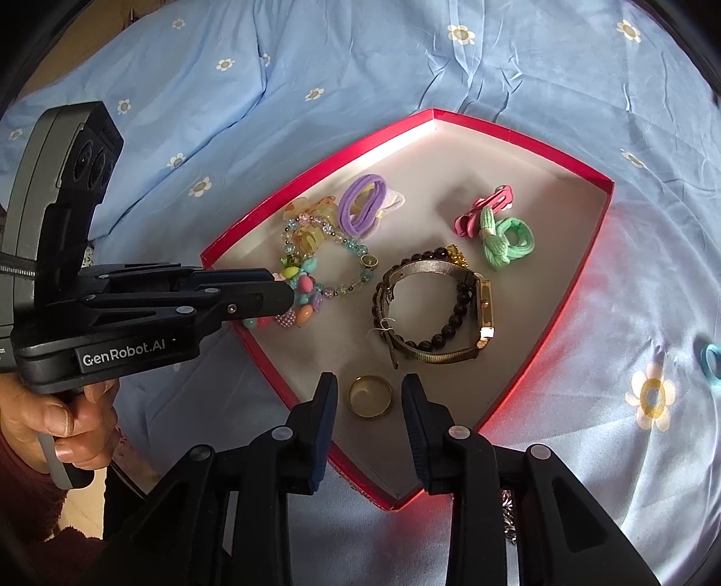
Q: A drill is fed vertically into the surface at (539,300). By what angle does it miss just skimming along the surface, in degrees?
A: About 90 deg.
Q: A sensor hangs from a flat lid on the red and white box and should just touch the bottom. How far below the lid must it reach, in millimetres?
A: About 25 millimeters.
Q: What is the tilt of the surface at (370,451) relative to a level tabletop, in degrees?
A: About 2 deg.
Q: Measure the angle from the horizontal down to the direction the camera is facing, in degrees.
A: About 52 deg.
